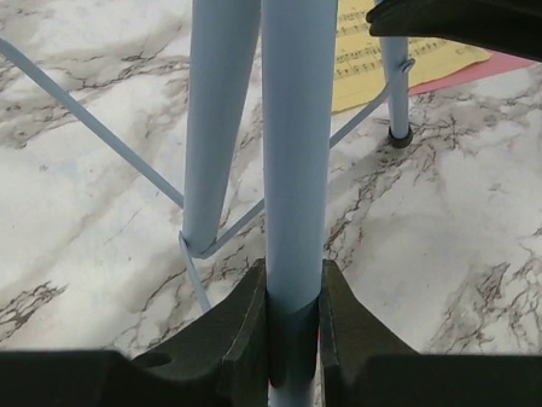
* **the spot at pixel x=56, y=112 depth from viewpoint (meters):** 0.335
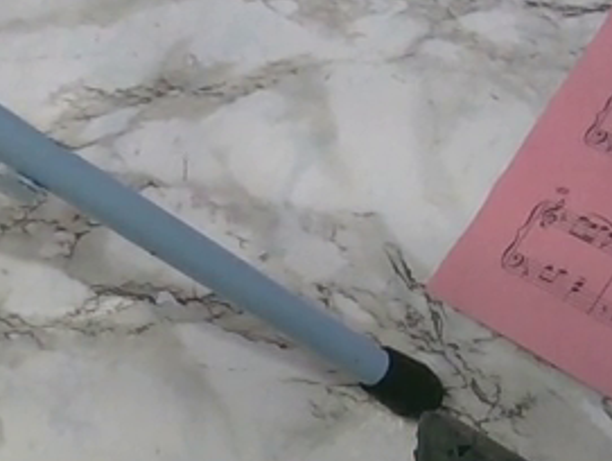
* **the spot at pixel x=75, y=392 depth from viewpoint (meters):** 0.358
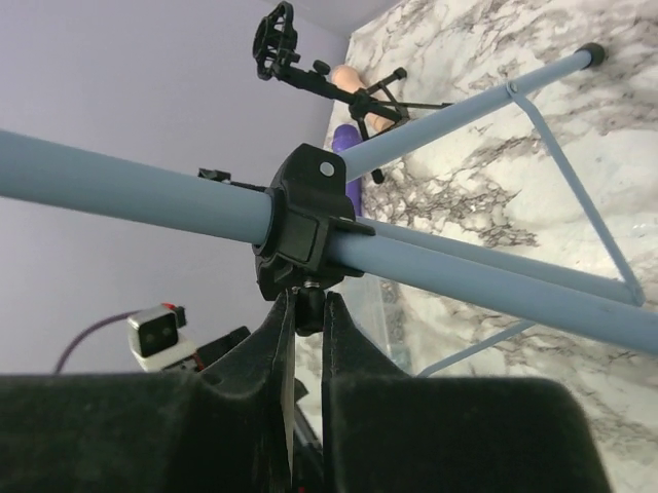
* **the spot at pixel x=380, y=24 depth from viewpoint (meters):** 0.698
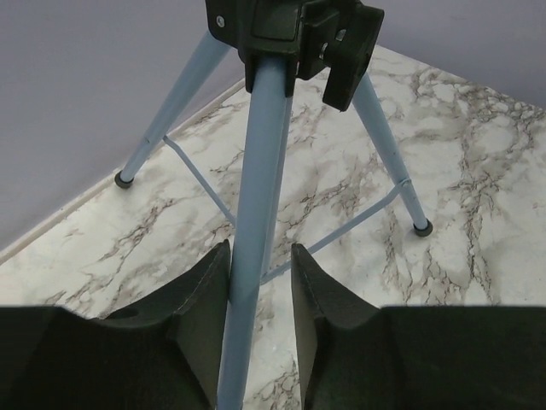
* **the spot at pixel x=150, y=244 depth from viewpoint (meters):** 0.353
